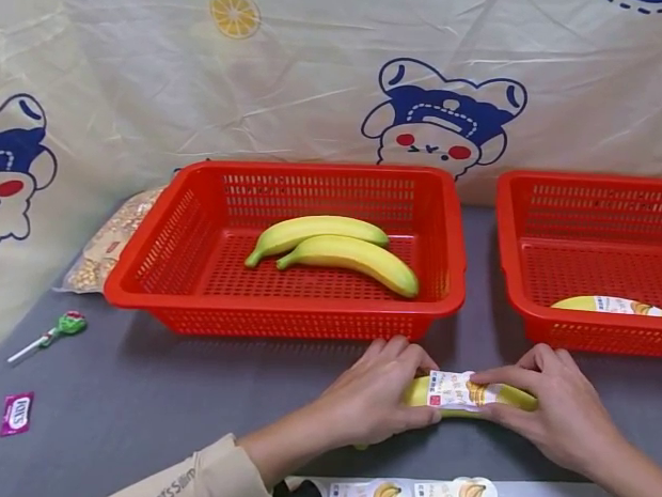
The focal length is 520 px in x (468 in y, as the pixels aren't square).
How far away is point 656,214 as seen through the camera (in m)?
0.708

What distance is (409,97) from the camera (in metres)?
0.624

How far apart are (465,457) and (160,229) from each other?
1.349 ft

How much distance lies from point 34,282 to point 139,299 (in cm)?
23.5

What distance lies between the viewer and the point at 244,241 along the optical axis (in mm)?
725

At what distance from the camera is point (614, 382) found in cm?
50.2

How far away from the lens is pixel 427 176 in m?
0.662

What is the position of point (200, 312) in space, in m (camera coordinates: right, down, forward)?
(-0.122, 0.066, 0.522)

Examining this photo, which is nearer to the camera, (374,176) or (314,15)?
(314,15)

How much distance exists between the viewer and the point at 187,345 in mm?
600

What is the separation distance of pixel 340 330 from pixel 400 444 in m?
0.130

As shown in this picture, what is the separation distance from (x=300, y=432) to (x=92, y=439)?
0.779ft

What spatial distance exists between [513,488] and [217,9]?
0.633 meters

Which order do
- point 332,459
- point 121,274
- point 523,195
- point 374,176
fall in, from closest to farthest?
point 332,459
point 121,274
point 523,195
point 374,176

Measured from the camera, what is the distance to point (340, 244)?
652 mm

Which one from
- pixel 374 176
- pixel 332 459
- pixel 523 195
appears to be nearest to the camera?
pixel 332 459

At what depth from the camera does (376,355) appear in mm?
481

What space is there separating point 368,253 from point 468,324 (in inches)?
5.94

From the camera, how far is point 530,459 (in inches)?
18.17

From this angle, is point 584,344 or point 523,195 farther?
point 523,195

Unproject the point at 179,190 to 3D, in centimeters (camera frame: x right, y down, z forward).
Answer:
(-18.1, -7.9, 65.8)

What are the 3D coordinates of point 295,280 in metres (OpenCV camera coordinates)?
(-0.042, 0.043, 0.662)

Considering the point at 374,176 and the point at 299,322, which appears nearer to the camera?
the point at 299,322
